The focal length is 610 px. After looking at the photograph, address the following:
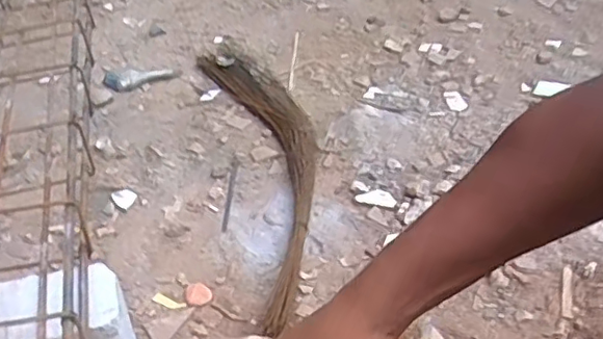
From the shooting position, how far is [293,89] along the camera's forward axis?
1.339 metres

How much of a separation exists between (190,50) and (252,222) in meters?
0.617

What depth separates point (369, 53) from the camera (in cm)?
143.0

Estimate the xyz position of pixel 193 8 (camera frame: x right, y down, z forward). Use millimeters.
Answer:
(-294, -426, 1679)

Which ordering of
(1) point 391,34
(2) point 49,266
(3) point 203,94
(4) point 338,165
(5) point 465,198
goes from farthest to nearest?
(1) point 391,34 > (3) point 203,94 > (4) point 338,165 > (2) point 49,266 > (5) point 465,198

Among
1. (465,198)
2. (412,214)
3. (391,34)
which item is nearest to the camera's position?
(465,198)

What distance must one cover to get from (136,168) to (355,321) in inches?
33.09

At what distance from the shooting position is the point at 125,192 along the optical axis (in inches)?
43.19

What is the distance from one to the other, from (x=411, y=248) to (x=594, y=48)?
1.147 meters

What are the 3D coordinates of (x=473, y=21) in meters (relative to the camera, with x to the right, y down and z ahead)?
(0.399, -0.340, 1.510)

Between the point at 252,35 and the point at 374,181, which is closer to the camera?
the point at 374,181

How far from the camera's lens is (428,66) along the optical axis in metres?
1.374

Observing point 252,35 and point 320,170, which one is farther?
point 252,35

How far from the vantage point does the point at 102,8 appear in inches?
64.82

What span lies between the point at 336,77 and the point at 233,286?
2.027ft

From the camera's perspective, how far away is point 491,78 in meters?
1.319

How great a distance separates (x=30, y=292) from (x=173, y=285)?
11.36 inches

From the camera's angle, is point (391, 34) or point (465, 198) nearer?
point (465, 198)

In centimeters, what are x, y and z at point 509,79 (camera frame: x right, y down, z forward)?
(42.7, -17.9, 132.0)

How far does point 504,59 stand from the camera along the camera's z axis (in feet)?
4.538

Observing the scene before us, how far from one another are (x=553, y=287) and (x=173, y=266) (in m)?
0.571

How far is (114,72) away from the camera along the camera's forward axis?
140.5 cm

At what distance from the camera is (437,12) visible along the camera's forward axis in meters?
1.546
